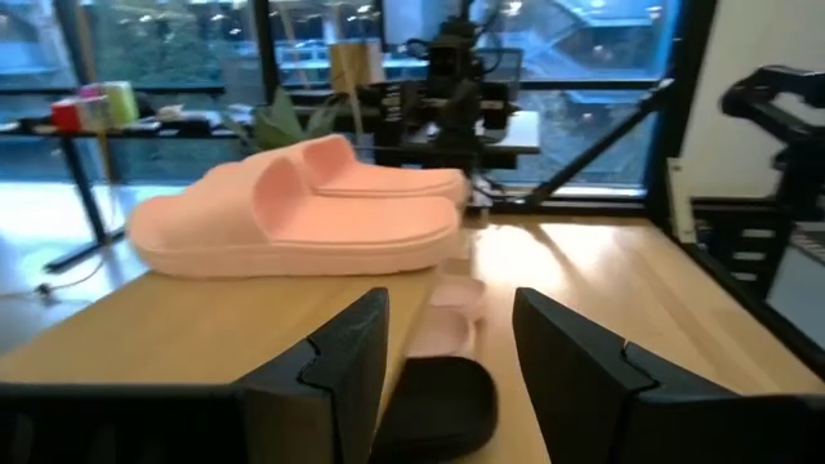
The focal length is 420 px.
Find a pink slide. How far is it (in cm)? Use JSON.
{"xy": [248, 226], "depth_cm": 26.2}
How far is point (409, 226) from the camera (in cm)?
28.2
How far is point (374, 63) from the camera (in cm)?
118.9
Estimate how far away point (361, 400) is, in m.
0.08
